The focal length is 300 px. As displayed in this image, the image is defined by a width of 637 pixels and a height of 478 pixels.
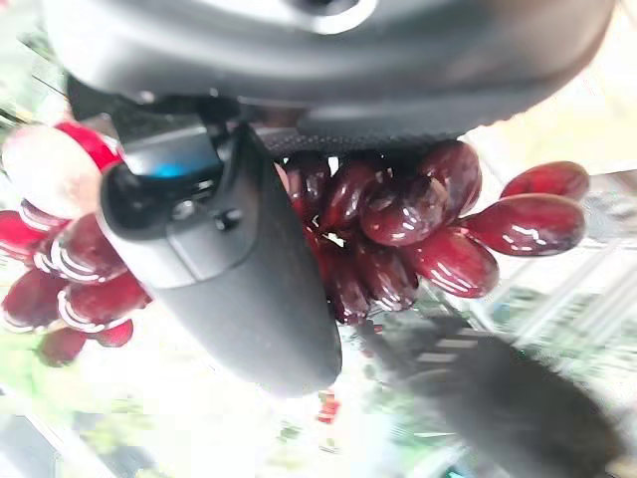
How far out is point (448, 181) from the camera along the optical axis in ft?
0.321

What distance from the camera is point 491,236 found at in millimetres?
107

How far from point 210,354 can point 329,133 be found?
0.059 meters

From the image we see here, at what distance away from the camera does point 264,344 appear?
7.2 centimetres

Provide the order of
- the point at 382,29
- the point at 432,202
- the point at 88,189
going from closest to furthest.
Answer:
the point at 382,29 < the point at 432,202 < the point at 88,189

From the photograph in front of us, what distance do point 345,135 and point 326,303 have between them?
52mm

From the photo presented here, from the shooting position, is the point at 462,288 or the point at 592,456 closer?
the point at 462,288

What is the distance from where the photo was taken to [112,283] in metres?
0.116

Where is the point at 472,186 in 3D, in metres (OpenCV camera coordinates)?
(0.054, -0.022, 0.102)

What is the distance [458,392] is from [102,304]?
0.657 feet

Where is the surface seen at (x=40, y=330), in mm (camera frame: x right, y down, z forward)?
(-113, 33, 124)

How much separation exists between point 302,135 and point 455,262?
6.7 cm

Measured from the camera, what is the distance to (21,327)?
0.367 feet

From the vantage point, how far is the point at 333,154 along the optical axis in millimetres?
96

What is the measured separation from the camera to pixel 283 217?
67 millimetres

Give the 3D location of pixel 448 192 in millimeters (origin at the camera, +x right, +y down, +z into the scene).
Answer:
(44, -19, 99)

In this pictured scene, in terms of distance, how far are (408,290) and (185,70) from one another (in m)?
0.088

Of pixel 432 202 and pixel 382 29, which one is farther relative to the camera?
pixel 432 202

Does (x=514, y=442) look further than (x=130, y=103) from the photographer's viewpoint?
Yes

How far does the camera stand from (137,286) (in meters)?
0.122

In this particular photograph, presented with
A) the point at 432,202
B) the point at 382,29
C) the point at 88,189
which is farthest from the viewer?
the point at 88,189

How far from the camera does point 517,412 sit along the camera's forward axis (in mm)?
173
